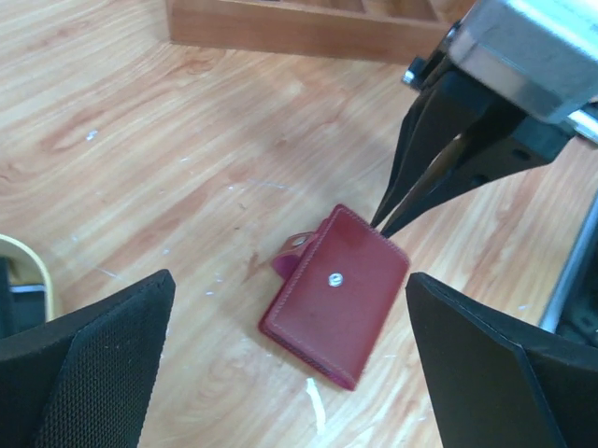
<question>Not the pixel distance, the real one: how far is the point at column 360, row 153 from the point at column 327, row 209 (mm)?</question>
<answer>It comes to 70 mm.</answer>
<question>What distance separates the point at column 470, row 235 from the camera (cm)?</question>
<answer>35.9 cm, roughly.</answer>
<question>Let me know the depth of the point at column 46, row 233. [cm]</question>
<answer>About 24.8 cm from the camera.</answer>
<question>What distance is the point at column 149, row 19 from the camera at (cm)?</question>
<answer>It's roughly 34.9 cm from the lens.</answer>
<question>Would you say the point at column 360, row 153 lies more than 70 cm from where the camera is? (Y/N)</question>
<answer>N.</answer>
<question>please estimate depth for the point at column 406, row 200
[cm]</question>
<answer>About 24.4 cm from the camera.</answer>
